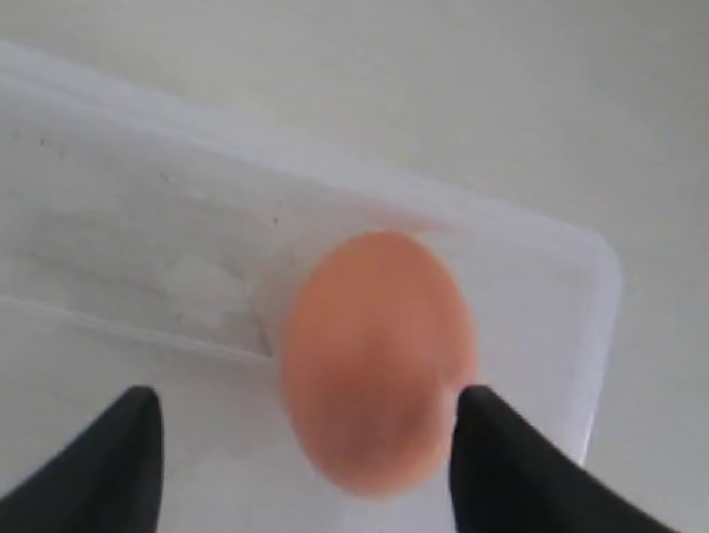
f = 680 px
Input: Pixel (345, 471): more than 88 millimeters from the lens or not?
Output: Yes.
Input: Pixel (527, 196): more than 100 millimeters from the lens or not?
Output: Yes.
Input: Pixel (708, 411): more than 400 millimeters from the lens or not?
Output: No.
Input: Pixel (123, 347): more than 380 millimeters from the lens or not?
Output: No.
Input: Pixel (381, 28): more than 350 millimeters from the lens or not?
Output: No.
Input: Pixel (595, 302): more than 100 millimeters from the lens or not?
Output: Yes.
